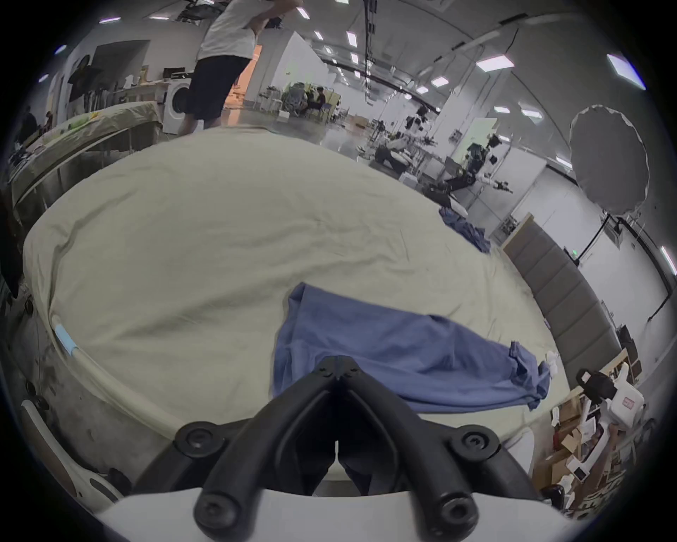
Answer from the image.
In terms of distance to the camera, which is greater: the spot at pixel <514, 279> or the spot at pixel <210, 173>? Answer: The spot at pixel <514, 279>
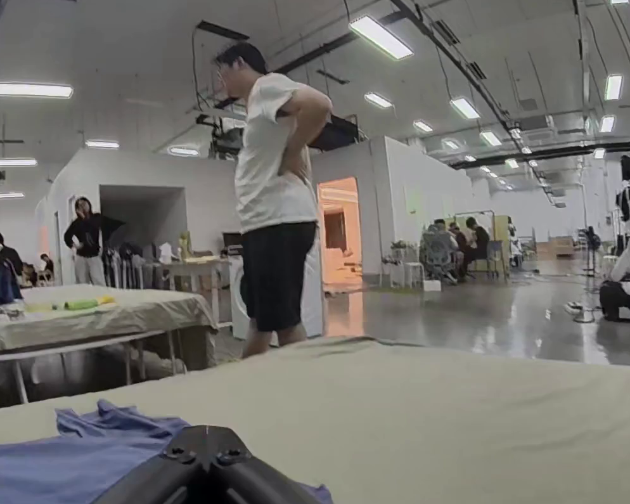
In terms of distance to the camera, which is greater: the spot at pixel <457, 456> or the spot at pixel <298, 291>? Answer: The spot at pixel <298, 291>
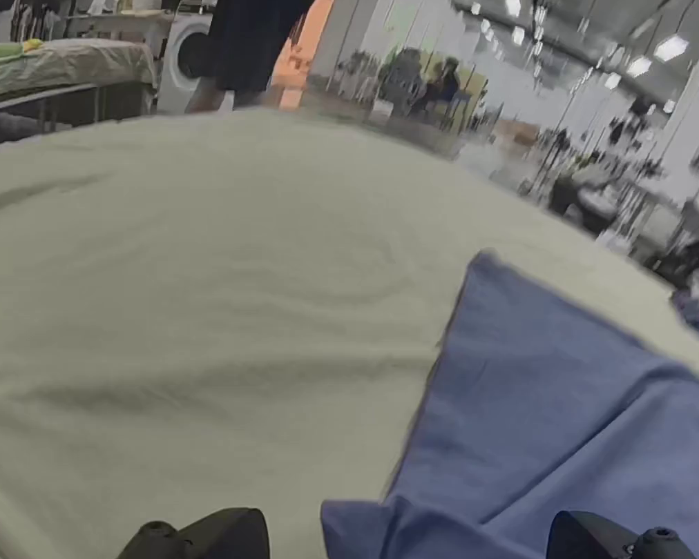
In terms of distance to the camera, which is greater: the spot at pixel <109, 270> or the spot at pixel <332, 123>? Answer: The spot at pixel <332, 123>
